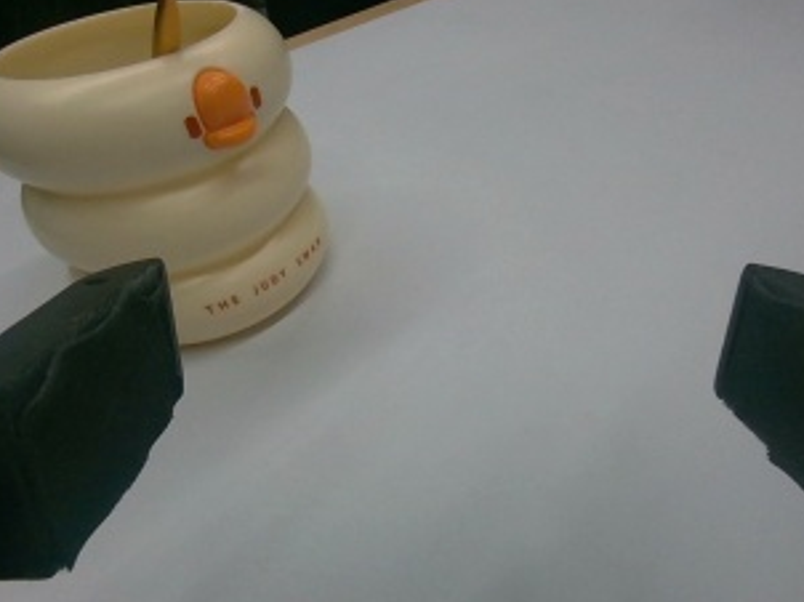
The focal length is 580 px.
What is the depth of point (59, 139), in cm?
16.1
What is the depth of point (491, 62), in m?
0.439
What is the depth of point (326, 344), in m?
0.213
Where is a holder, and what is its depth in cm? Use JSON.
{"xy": [150, 163], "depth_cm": 16.7}
